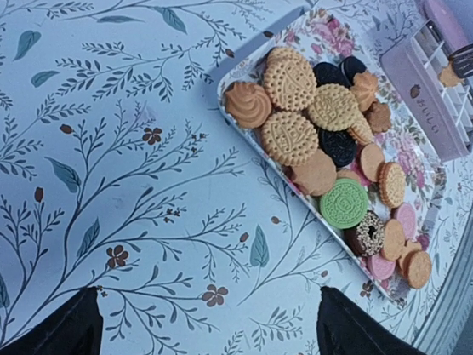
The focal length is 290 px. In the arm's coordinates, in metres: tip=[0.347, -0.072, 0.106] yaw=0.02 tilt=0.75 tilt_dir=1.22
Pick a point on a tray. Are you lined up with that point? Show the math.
Tray: at (296, 38)
Going straight down, the gripper lands at: (162, 270)
Error right in the image ≈ 0.133 m
Error up in the image ≈ 0.221 m
Image right, in the arm's axes = (cos(yaw), sin(yaw)) = (cos(0.02), sin(0.02)) = (1.000, 0.020)
Image up, in the arm's axes = (-sin(yaw), cos(yaw)) = (-0.020, 1.000)
Move = error right × image right + error up × image up = 0.133 × (1.000, 0.020) + 0.221 × (-0.020, 1.000) = (0.129, 0.224) m
Target = tip + move = (0.347, -0.072) + (0.129, 0.224) = (0.476, 0.152) m
Length of the move = √(0.129² + 0.224²) = 0.258 m
Lined up (within 0.02 m)? 0.258 ≥ 0.02, so no
